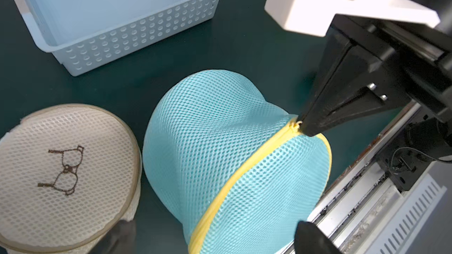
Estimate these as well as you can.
the yellow zipper at [287, 132] left/right of gripper:
right
the laundry bag at [238, 173] offset left or right of the fingertips (millimeters; positive means right):
18
approach-axis distance from fingertips to the laundry bag at [238, 173] (millimeters):
71
forward end effector travel left to the yellow zipper at [287, 132] (millimeters):
94
